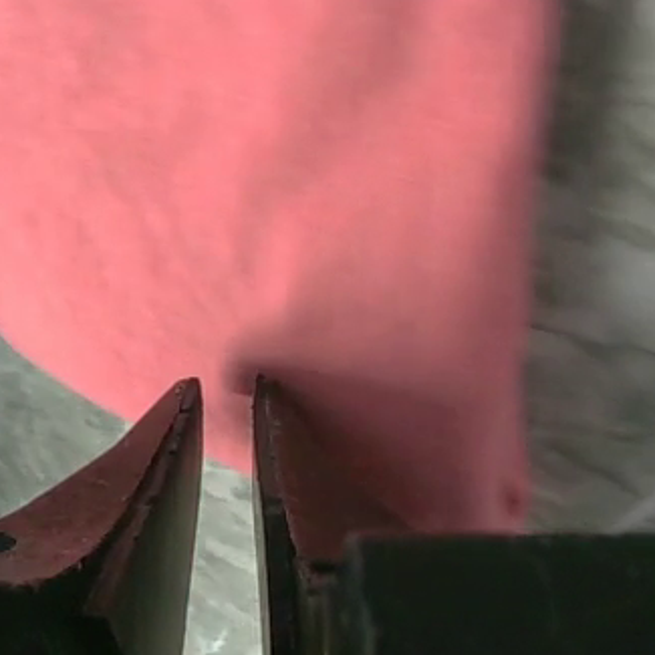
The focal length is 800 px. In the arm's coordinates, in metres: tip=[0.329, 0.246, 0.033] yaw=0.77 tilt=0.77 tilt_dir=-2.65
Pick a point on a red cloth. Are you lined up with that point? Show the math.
Red cloth: at (204, 81)
Spot straight below the gripper: (259, 373)
Error right in the picture ≈ -0.011 m
Error up in the picture ≈ 0.056 m
Picture right, in the arm's axes = (cos(yaw), sin(yaw)) = (cos(0.77), sin(0.77)) = (0.718, 0.696)
Picture up, in the arm's axes = (-sin(yaw), cos(yaw)) = (-0.696, 0.718)
Move = error right × picture right + error up × picture up = -0.011 × (0.718, 0.696) + 0.056 × (-0.696, 0.718) = (-0.047, 0.033) m
New position = tip + move = (0.329, 0.246) + (-0.047, 0.033) = (0.282, 0.279) m
Length of the move = √((-0.047)² + 0.033²) = 0.057 m
Lined up (within 0.02 m)? 0.057 ≥ 0.02, so no
